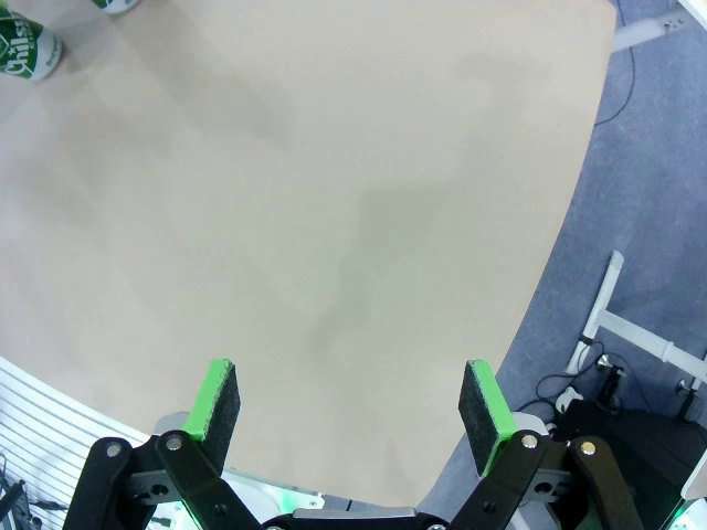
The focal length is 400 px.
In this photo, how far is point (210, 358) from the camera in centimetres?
33.2

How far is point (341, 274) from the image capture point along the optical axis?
1.081ft

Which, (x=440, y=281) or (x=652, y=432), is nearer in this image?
(x=440, y=281)

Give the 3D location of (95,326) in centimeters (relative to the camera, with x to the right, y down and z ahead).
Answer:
(-23.8, 5.0, 31.5)

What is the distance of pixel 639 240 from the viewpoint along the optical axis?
1.292m

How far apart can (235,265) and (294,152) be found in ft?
0.336

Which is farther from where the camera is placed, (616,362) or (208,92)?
(616,362)

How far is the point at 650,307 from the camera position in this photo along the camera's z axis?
1.360m

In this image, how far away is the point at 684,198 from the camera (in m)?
1.281

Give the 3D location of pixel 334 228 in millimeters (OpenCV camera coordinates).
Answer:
(-16, -36, 321)

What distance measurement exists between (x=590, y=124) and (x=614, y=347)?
1394 mm

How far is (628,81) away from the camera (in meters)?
1.165

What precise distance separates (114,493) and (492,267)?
32.8 centimetres

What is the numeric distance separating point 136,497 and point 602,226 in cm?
153.9

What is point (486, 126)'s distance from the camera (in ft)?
1.039

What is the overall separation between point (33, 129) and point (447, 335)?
43.4 centimetres

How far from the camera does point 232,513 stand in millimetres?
69

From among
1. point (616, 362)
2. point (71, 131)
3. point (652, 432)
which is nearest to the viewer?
point (71, 131)

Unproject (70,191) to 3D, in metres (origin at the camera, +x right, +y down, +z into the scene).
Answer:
(-0.252, -0.072, 0.289)

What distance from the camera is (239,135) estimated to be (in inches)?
11.75

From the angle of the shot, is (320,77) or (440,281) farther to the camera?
(440,281)

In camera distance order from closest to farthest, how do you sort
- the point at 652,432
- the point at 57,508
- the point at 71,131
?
the point at 71,131 → the point at 57,508 → the point at 652,432

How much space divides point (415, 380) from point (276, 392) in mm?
126
